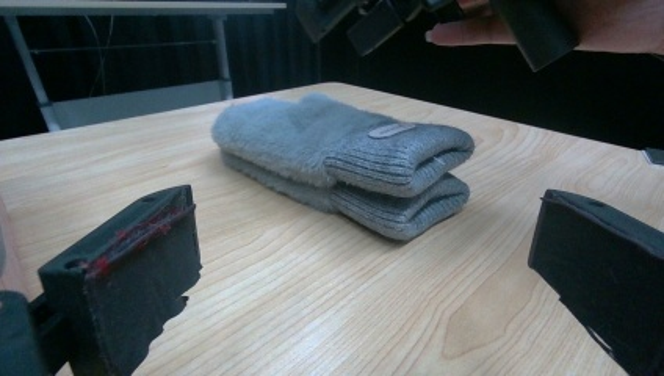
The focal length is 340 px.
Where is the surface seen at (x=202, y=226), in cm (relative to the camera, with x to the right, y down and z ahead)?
(-8.9, 2.6, 23.3)

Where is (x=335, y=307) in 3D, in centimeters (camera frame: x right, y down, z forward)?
(0.2, 6.0, 17.1)

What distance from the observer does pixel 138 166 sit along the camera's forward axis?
1.047ft

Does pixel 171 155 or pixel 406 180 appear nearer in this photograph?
pixel 406 180

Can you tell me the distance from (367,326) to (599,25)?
0.20 m

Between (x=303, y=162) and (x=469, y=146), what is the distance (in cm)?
11.0

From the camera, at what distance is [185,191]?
0.08 m

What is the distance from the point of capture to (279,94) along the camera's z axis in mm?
578

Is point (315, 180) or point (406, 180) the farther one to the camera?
point (315, 180)

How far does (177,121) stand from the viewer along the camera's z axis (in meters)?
0.45

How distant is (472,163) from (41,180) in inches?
15.31

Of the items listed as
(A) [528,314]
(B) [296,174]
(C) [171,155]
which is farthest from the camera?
(C) [171,155]

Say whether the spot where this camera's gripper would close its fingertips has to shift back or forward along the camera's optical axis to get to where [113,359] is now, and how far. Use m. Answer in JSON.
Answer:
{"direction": "back", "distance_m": 0.055}

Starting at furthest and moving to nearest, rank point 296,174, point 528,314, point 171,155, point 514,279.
point 171,155 → point 296,174 → point 514,279 → point 528,314

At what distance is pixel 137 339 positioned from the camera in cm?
6.4

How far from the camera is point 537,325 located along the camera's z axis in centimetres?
16.1

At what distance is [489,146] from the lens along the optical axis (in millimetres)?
370

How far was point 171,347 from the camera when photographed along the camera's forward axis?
0.491 feet

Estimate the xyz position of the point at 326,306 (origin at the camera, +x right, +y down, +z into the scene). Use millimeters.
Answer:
(-3, 59, 171)

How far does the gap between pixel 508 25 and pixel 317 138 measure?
5.27 inches

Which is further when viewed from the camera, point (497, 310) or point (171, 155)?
point (171, 155)

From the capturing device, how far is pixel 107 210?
25.0 centimetres

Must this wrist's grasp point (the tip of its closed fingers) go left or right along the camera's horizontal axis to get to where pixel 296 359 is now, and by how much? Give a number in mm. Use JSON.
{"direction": "left", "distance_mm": 25}

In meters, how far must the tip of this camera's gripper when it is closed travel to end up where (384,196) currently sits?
0.10

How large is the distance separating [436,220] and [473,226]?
0.094 feet

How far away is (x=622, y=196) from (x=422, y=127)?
0.19m

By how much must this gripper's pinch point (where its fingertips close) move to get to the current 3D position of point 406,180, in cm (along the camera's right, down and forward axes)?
(3.1, -1.1, 7.3)
